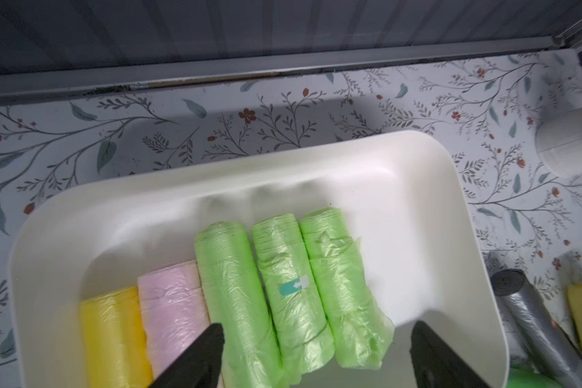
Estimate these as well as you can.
To have a horizontal scan of the image reach the grey roll @ 534,319 before the boxed yellow roll @ 109,336, should it begin at the left or right edge? Right.
If your gaze crosses the photo side to side and lands on the grey roll @ 534,319 later than the boxed yellow roll @ 109,336, which edge is it heading toward, left or right? Right.
Which half, top or bottom, does the boxed pink roll @ 173,304 occupy after the frame is given a three-quarter turn clockwise? Bottom.
Seen from the wrist camera, if the arm fetches the boxed pink roll @ 173,304 and brings it back to the gripper's starting point, is the trip back a move to the left? No.
